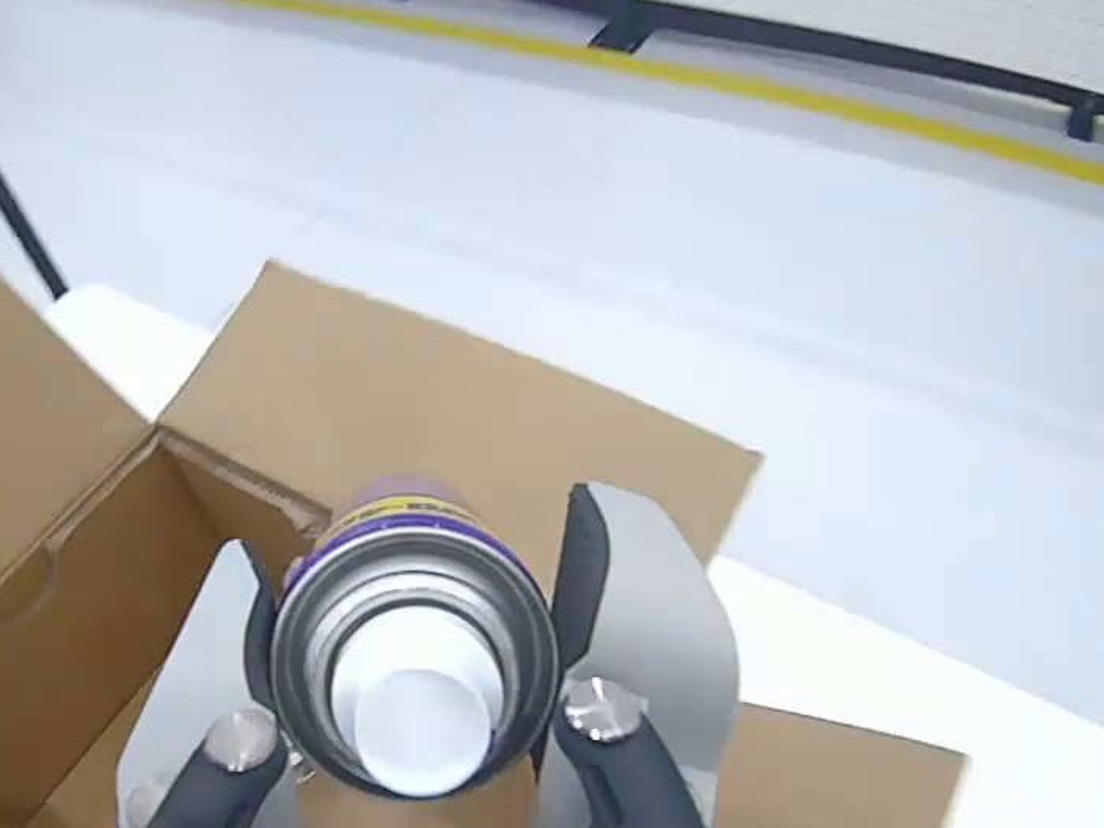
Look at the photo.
Does the can near (413,643) surpass 2.5 cm in width? Return a boolean.
true
